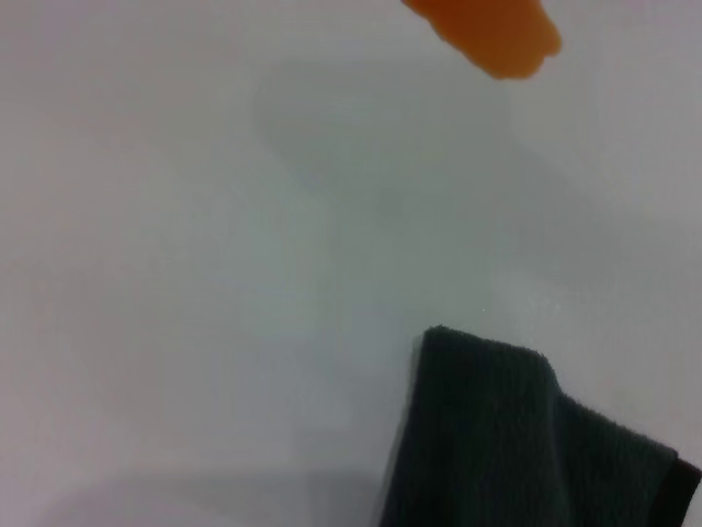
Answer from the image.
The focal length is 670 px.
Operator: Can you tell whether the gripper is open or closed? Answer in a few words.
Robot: No, it can't be told.
Operator: So how far is the point at (42, 223) from the point at (201, 296)? [cm] Return JSON.
Robot: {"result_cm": 6.4}
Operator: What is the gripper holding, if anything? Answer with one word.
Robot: Nothing
Operator: Are the camera and the point at (365, 333) more than 12 cm apart? Return JSON.
Robot: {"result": true}
Operator: What distance separates the point at (170, 118) from the camera? [cm] Return JSON.
Robot: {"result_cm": 26.1}
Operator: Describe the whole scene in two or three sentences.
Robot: The camera looks down at a plain, pale surface with soft shadows across it. A dark piece of fabric reaches in from the lower right, and part of an orange object with an uneven edge shows at the top. Most of the surface is empty.
Operator: Which one is less deep in the scene, the spot at pixel (483, 32) or the point at (192, 286)? Return JSON.
Robot: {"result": "point at (192, 286)"}
